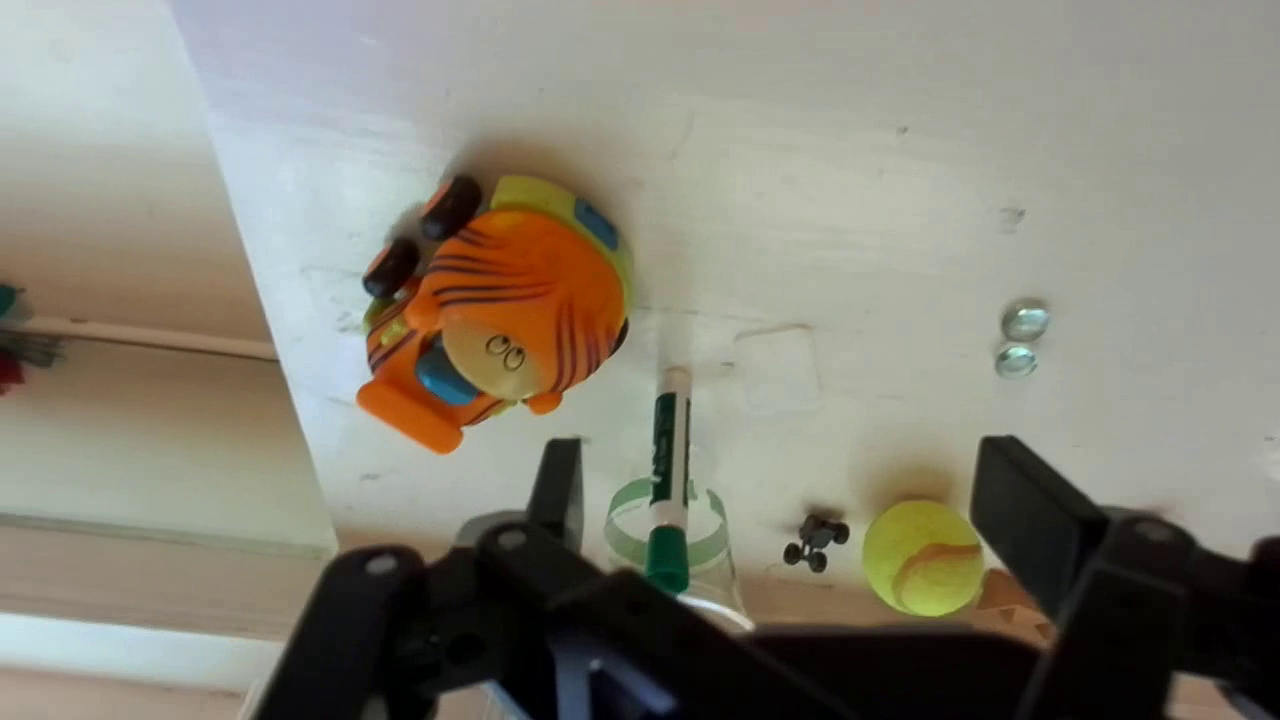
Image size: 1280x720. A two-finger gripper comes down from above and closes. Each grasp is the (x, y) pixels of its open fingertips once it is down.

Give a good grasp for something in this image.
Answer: [[764, 521], [855, 550]]

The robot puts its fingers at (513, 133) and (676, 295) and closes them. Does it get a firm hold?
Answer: No

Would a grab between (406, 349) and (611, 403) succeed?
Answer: No

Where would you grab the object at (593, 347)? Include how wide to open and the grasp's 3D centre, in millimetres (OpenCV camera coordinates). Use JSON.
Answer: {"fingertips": [[433, 227], [616, 359]], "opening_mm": 90, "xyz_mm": [-44, -26, 286]}

